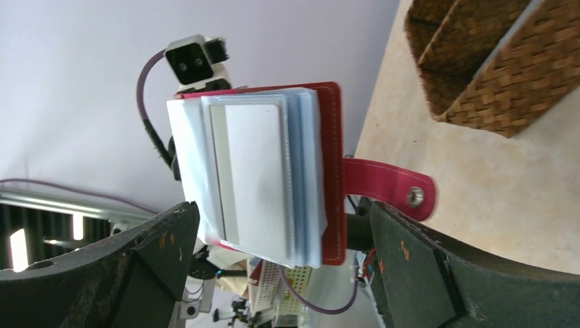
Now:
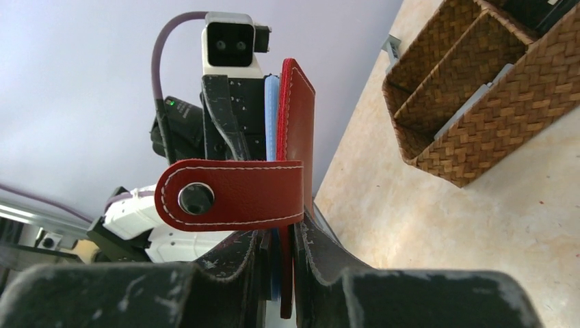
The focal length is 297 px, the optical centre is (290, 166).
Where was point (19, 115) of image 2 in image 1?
[65, 124]
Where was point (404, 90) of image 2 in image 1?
[432, 24]
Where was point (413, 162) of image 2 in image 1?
[442, 118]
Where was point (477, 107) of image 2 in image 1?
[518, 38]
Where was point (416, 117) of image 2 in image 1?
[446, 57]
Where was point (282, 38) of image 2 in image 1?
out of view
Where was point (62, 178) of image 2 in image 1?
[114, 174]
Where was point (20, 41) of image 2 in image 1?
[46, 54]
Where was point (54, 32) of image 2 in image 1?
[71, 38]
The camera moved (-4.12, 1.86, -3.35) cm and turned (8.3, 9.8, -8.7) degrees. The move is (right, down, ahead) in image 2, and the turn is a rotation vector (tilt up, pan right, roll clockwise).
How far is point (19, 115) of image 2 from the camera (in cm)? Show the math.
Same point in image 1: (65, 124)
Lens distortion: small
Corrected for the turn = (65, 124) rotated by (-8.3, -9.8, 8.7) degrees = (-14, 122)
Disparity in x = -14 − 19 = -33 px
Pixels from centre = -14 − 290 = -304 px
Depth = (focal length × move right − pixels from centre × move ahead) ÷ disparity = (297 × (-4.12) − (-304) × (-3.35)) ÷ (-33) = (-1223.64 − 1018.4) ÷ (-33) = -2242.04 ÷ (-33) = 67.9 cm
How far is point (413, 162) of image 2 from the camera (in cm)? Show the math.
Same point in image 1: (442, 118)
Lens distortion: small
Corrected for the turn = (442, 118) rotated by (-8.3, -9.8, 8.7) degrees = (384, 181)
Disparity in x = 384 − 413 = -29 px
Pixels from centre = 384 − 290 = 94 px
Depth = (focal length × move right − pixels from centre × move ahead) ÷ disparity = (297 × (-4.12) − 94 × (-3.35)) ÷ (-29) = (-1223.64 − (-314.9)) ÷ (-29) = -908.74 ÷ (-29) = 31.3 cm
